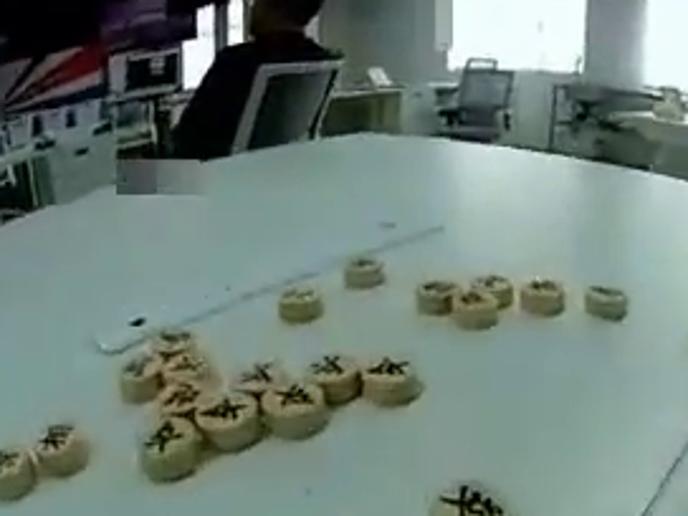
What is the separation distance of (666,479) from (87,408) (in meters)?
0.264

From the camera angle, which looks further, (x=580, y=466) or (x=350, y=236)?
(x=350, y=236)

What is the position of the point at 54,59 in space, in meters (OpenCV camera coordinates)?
(-3.042, -2.095, 4.663)

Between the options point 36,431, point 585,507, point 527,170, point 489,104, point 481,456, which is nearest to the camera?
point 585,507

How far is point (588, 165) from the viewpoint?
2.399 feet

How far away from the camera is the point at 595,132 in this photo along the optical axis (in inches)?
163.80

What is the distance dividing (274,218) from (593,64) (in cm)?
473.4

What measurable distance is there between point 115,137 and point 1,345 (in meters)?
2.850

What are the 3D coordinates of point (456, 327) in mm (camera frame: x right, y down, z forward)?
(62, 38, 288)

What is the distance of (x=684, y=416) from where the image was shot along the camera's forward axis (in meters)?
0.190

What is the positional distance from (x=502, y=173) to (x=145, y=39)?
2.780m

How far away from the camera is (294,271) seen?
0.385 meters

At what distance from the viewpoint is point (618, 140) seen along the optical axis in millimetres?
4009

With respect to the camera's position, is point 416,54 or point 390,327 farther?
point 416,54

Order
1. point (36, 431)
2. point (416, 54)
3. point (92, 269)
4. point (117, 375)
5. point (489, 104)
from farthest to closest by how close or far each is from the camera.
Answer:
point (416, 54)
point (489, 104)
point (92, 269)
point (117, 375)
point (36, 431)

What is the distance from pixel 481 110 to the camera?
409.7 cm

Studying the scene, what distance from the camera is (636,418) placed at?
0.639 ft

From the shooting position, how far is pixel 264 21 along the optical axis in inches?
62.45

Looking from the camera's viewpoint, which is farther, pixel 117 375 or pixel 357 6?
pixel 357 6

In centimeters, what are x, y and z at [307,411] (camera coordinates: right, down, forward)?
(-1.6, 6.1, 20.9)

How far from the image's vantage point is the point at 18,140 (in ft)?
13.970

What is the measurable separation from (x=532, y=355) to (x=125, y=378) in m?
0.204

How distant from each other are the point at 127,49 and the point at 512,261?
307.9 centimetres
